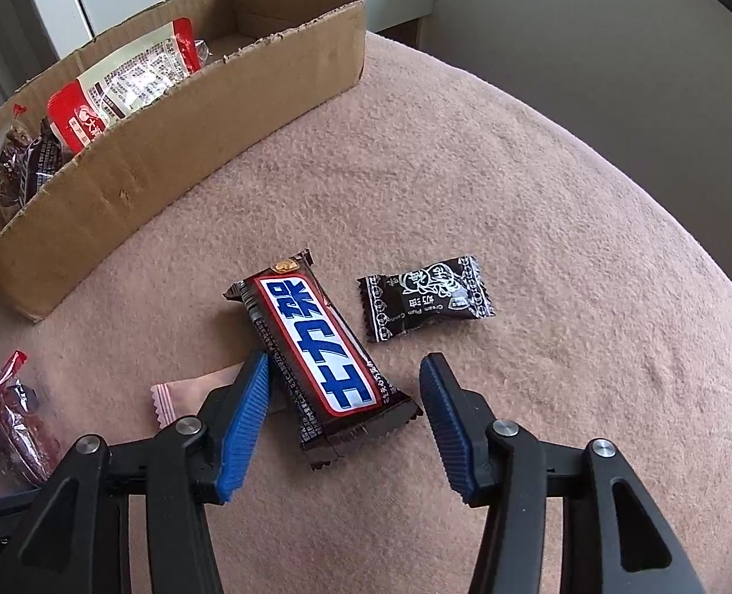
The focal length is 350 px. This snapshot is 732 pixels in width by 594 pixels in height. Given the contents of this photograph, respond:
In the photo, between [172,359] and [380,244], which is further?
[380,244]

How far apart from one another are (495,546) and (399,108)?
8.35 inches

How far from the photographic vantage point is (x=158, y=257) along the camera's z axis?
0.142 m

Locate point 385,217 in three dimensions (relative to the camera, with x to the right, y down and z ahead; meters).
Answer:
(0.009, -0.036, 0.157)

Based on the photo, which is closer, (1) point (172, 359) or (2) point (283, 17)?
(1) point (172, 359)

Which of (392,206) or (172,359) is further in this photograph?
(392,206)

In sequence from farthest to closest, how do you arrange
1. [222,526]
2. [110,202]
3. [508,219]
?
[508,219], [110,202], [222,526]

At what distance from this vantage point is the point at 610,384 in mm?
129

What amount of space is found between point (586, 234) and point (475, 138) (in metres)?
0.084

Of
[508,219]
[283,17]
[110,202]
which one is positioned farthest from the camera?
[283,17]

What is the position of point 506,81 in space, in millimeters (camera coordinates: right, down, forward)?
(293, -425, 569)

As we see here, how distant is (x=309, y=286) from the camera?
0.127 metres

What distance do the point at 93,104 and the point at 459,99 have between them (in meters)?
0.215

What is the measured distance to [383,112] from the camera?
0.187 meters

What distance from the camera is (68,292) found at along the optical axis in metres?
0.130

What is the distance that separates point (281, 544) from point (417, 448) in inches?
2.39

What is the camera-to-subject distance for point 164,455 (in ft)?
0.205

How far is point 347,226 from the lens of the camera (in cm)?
15.5

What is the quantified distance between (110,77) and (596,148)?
73.7 centimetres

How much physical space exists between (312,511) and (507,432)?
0.238ft

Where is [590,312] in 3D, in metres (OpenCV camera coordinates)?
(0.107, 0.010, 0.142)

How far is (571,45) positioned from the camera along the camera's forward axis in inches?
16.37

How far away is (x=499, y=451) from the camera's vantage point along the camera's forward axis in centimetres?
7.4
